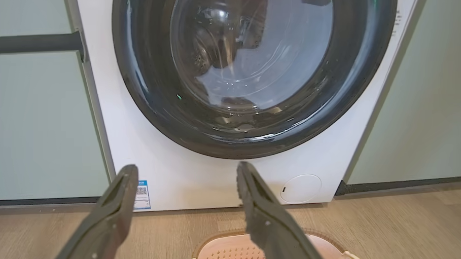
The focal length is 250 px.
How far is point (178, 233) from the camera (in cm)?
66.2
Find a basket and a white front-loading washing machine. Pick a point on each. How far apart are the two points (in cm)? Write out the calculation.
Basket: at (229, 251), depth: about 50.8 cm
White front-loading washing machine: at (241, 50), depth: about 47.8 cm
Gap in the image plane: about 40.0 cm
Depth gap = 50.8 - 47.8 = 3.0 cm
Distance = sqrt(gap in the image plane^2 + depth gap^2) = sqrt(40.0^2 + 3.0^2) = 40.1 cm
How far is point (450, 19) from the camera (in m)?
0.466
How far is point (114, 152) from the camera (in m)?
0.570
